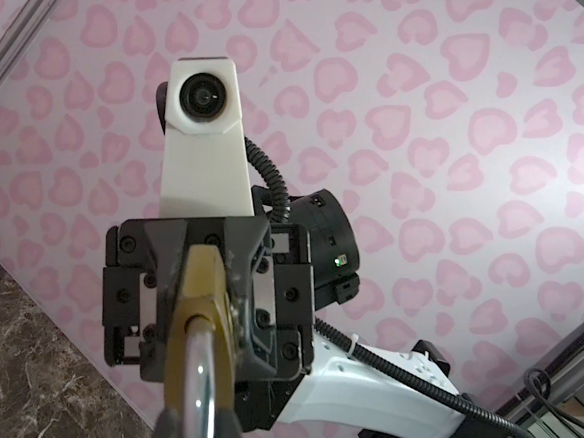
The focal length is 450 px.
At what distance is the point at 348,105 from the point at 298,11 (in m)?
0.169

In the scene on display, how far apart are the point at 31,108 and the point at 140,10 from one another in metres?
0.266

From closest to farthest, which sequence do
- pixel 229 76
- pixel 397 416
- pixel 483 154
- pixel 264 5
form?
pixel 229 76 → pixel 397 416 → pixel 264 5 → pixel 483 154

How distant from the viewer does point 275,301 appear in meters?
0.222

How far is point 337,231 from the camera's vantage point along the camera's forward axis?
0.307m

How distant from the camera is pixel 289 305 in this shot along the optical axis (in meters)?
0.225

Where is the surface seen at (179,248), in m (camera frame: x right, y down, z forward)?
(-0.051, 0.012, 0.196)

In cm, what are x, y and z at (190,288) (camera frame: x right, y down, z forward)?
(-2.9, 1.8, 12.3)

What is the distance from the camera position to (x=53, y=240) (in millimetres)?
796

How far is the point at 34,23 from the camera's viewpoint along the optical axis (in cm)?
69.3

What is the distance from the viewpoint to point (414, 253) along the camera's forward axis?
2.729ft

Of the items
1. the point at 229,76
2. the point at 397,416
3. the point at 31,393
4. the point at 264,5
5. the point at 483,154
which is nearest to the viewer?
the point at 229,76

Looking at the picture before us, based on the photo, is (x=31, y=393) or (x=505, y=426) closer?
(x=505, y=426)

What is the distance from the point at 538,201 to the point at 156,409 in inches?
29.20

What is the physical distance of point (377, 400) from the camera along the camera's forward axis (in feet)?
1.257

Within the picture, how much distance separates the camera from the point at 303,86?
768 mm

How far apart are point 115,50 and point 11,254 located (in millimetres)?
424

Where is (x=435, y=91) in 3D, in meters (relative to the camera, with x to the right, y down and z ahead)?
(0.222, -0.196, 0.784)

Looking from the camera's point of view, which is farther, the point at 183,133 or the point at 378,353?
the point at 378,353

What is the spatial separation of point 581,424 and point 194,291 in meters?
0.703

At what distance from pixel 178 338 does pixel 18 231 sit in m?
0.841

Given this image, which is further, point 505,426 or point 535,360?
point 535,360

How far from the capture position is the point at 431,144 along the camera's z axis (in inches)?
31.48
